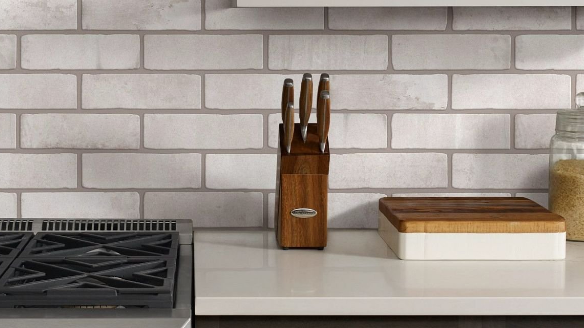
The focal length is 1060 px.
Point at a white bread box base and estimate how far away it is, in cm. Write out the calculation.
Location: (473, 245)
Edge pixels: (379, 234), (564, 249)
Apparent size = √((564 − 379)² + (249 − 234)²) = 186 px
Actual size ≈ 28.9 cm
Depth = focal length × actual size ÷ apparent size = 1060 × 28.9 ÷ 186 = 164.7 cm
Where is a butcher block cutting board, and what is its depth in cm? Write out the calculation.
Location: (472, 227)
Edge pixels: (380, 223), (565, 233)
Apparent size = √((565 − 380)² + (233 − 223)²) = 185 px
Actual size ≈ 28.8 cm
Depth = focal length × actual size ÷ apparent size = 1060 × 28.8 ÷ 185 = 165.0 cm
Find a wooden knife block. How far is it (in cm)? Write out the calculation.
Location: (301, 191)
Edge pixels: (300, 124), (300, 247)
Apparent size = 247 − 124 = 123 px
Actual size ≈ 19.8 cm
Depth = focal length × actual size ÷ apparent size = 1060 × 19.8 ÷ 123 = 170.6 cm
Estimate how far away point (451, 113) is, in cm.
196.4
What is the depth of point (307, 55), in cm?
194.8
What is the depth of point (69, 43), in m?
1.94
